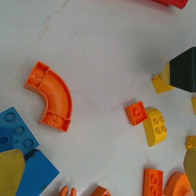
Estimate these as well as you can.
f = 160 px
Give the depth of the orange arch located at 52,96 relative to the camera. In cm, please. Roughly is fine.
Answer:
Around 19 centimetres.
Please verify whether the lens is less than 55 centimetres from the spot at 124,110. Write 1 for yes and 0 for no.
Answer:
1
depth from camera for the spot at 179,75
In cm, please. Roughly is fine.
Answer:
Around 22 centimetres.
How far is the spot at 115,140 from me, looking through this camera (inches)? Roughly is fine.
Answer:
Around 9 inches.
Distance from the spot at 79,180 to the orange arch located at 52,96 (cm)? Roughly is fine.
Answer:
Around 11 centimetres.
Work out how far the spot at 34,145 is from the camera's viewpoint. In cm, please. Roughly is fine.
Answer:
Around 16 centimetres.
